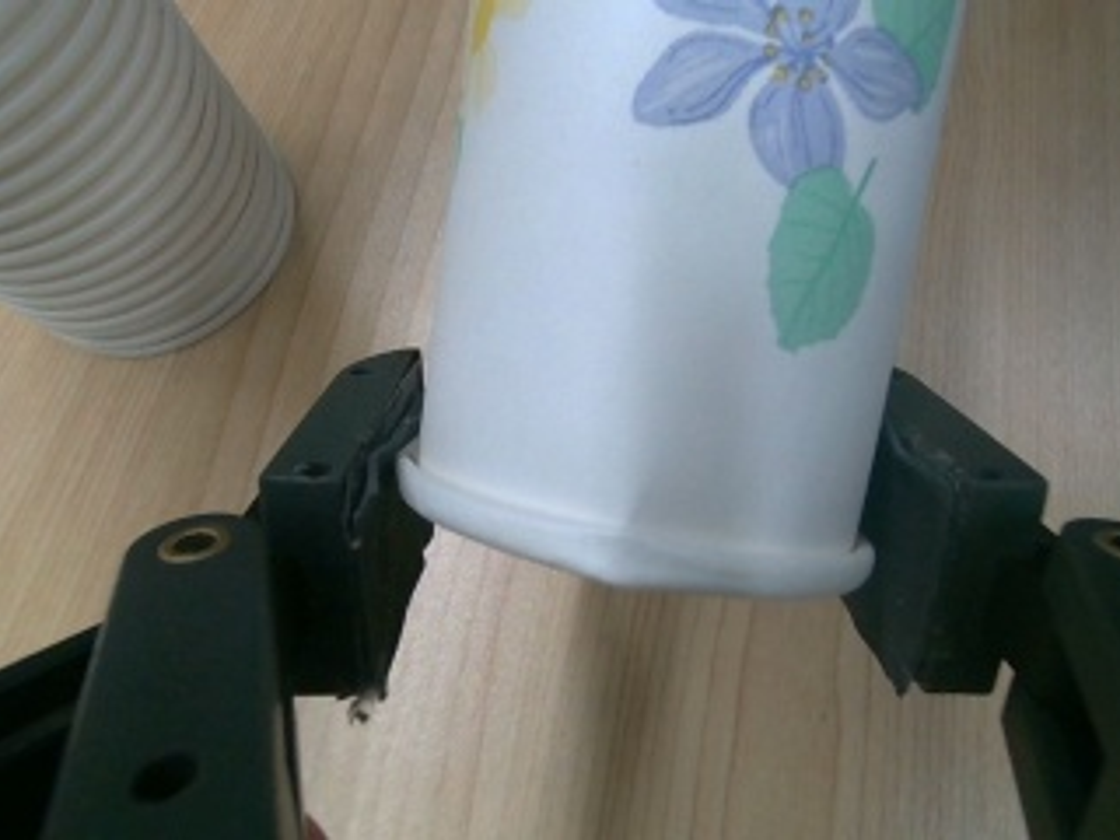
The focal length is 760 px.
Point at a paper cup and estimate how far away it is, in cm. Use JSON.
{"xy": [701, 134], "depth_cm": 6.6}
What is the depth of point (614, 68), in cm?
6.6
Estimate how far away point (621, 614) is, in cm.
15.3
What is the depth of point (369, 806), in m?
0.15
